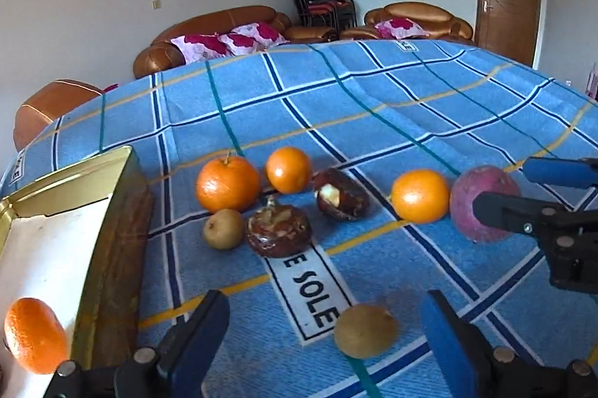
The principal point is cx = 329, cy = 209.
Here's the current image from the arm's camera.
Locate the mandarin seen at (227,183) in 3D relative to the camera. Output x, y, z in m, where the axes are x right, y down, z forward.
Answer: (-0.065, -0.022, 0.194)
